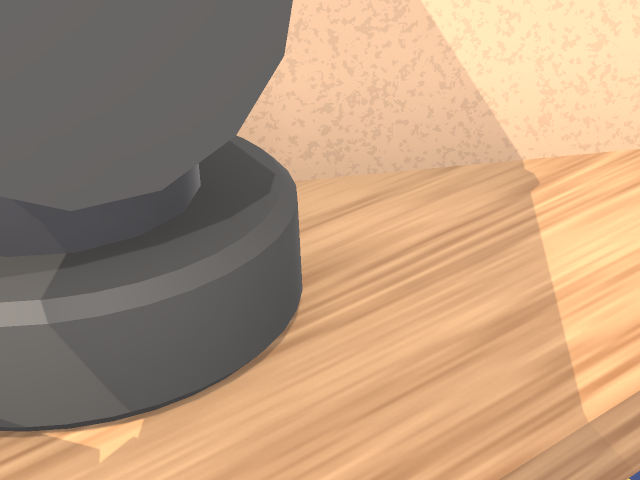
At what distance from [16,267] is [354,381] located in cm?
8.6

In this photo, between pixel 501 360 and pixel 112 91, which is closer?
pixel 112 91

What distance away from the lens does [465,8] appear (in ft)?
1.248

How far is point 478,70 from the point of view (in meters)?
0.390

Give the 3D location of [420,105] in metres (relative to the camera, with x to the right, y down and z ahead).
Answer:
(0.034, -0.046, 0.393)

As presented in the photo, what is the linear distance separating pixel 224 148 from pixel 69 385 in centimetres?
9.8

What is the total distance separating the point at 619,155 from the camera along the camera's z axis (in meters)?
0.407

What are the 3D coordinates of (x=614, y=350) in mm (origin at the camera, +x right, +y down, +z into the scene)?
(75, 28, 292)

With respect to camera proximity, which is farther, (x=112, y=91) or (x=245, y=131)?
(x=245, y=131)

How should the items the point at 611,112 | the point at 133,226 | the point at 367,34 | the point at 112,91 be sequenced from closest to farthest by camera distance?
the point at 112,91
the point at 133,226
the point at 367,34
the point at 611,112

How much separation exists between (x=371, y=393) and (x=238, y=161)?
83mm

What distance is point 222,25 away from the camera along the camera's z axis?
25.5 centimetres

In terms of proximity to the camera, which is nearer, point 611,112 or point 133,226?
point 133,226

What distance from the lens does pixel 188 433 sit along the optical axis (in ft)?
0.878

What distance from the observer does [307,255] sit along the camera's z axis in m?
0.347

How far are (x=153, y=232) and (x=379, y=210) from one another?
0.355ft

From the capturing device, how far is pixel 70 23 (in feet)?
0.782

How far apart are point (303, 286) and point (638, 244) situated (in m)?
0.102

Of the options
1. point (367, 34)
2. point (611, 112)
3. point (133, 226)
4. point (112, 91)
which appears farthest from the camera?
point (611, 112)

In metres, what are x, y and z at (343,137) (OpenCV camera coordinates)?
(0.008, -0.035, 0.394)

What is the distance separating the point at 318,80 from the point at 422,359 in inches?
5.01

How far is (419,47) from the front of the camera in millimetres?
384

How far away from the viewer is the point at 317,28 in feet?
1.235
